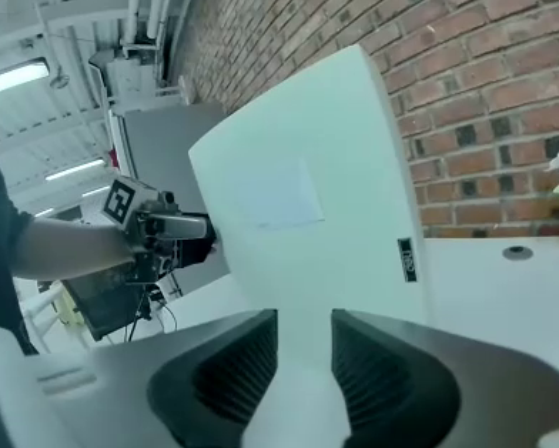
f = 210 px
Prompt: Using depth, how far is the spot at pixel (486, 231) from the spot at pixel (200, 26)? [centimetres] Roughly is fine. Format: JSON
Response: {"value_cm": 185}

Prompt: Tell me the distance between the camera and the spot at pixel (171, 150). [centimetres] Roughly is fine. Format: JSON
Response: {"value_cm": 93}

Prompt: The spot at pixel (338, 29) and the spot at pixel (200, 26): which is further from the camera? Format: JSON
Response: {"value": "spot at pixel (200, 26)"}

Prompt: distance the spot at pixel (452, 206) and the spot at pixel (150, 260)
[centimetres] Roughly is fine. Format: JSON
Response: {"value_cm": 62}

Prompt: Out of the spot at pixel (452, 206) and the spot at pixel (150, 260), which one is the farther away? Format: JSON
Response: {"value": "spot at pixel (452, 206)"}

Prompt: How far is the spot at pixel (486, 231) from me, looking through this camera? [centimetres] Roughly is fine. Format: JSON
Response: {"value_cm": 37}

Prompt: More than 20 cm between the camera and the spot at pixel (405, 53)? Format: JSON
Response: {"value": true}

